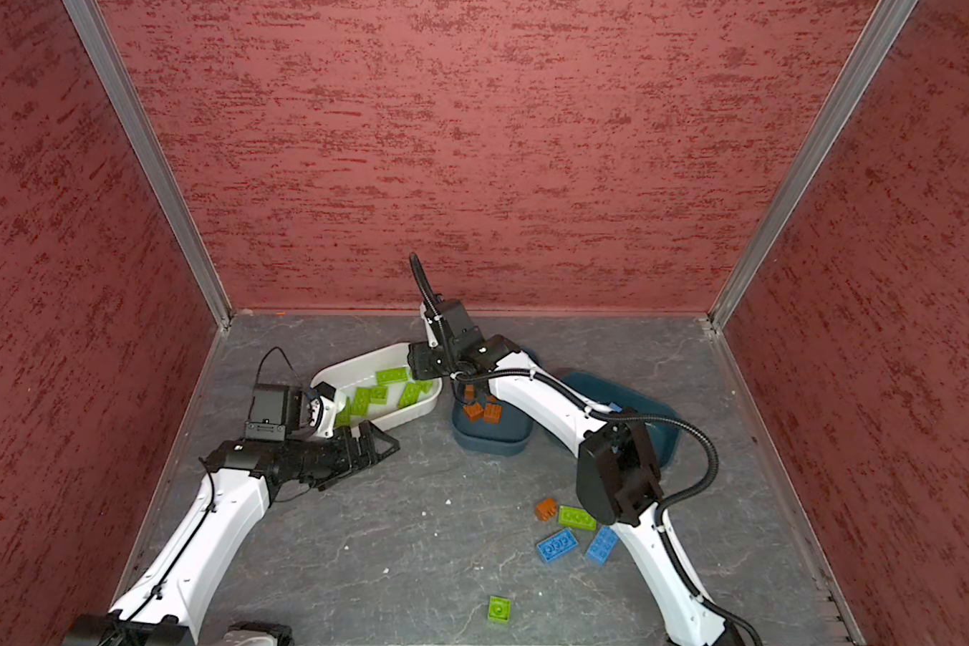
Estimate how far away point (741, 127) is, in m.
0.939
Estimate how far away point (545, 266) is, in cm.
116.9
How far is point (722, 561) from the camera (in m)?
0.879
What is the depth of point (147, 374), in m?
0.988
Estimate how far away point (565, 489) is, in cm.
95.7
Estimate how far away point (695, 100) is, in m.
0.898
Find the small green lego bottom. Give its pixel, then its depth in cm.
(500, 609), 83.4 cm
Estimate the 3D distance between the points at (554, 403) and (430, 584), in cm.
39.2
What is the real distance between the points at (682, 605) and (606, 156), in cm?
76.2
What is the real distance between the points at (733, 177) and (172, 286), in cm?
114.8
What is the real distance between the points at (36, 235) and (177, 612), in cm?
58.2
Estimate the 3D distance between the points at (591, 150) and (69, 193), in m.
0.862
